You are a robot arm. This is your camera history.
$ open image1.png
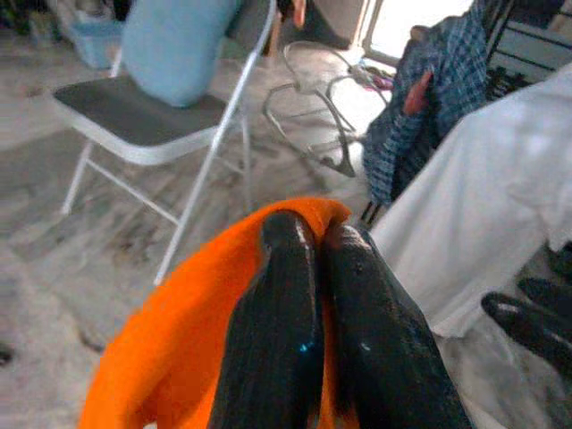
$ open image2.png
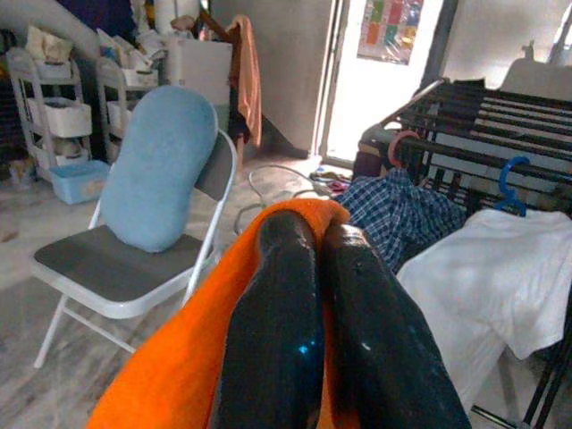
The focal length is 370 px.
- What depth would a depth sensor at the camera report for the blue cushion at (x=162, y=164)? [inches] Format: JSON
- {"value_in": 39}
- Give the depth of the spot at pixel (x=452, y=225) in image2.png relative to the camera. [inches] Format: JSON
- {"value_in": 29}
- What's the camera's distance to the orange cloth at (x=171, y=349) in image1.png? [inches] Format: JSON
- {"value_in": 4}
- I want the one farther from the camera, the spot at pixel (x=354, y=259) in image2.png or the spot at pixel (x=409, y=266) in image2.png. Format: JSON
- {"value": "spot at pixel (x=409, y=266) in image2.png"}
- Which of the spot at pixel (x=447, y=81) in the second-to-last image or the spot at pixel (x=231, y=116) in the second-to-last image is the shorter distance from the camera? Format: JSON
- {"value": "spot at pixel (x=447, y=81) in the second-to-last image"}
